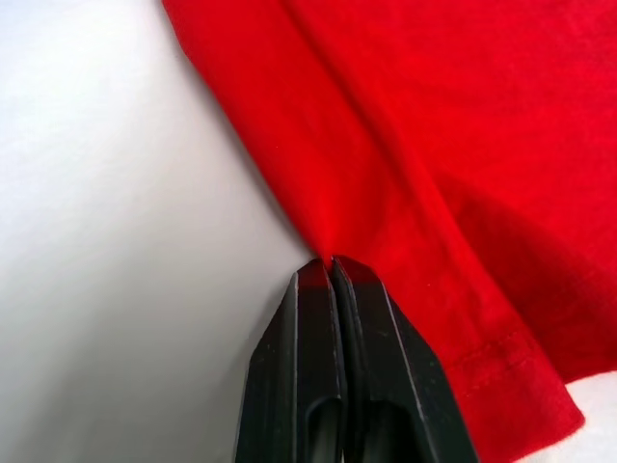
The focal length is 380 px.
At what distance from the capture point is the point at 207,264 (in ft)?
0.312

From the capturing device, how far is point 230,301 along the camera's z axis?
9.2cm

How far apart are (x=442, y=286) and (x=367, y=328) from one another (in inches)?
1.44

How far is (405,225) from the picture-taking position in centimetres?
10.0

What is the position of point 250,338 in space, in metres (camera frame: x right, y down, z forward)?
(-0.014, 0.026, 0.090)

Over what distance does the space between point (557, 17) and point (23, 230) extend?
0.211m

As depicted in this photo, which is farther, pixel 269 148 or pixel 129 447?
pixel 269 148

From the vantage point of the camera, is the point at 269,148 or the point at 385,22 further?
the point at 385,22

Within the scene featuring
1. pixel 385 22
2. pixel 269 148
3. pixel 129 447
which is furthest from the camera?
pixel 385 22

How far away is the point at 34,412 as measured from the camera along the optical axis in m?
0.077

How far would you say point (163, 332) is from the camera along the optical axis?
88 millimetres

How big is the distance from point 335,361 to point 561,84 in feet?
0.480

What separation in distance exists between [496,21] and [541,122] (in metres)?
0.049

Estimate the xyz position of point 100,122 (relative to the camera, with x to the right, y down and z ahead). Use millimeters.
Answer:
(-60, -30, 107)

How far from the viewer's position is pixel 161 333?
0.287ft

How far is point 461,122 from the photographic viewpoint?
0.127 metres

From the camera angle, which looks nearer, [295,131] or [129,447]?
[129,447]

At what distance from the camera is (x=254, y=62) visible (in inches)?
4.63

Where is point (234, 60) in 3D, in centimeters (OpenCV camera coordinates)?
(-2.3, -5.2, 11.6)

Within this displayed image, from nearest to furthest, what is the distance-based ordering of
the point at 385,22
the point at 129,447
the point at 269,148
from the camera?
the point at 129,447 → the point at 269,148 → the point at 385,22

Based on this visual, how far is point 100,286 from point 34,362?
0.020 meters

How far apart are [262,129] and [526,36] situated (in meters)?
0.121

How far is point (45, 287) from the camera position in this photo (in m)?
0.088
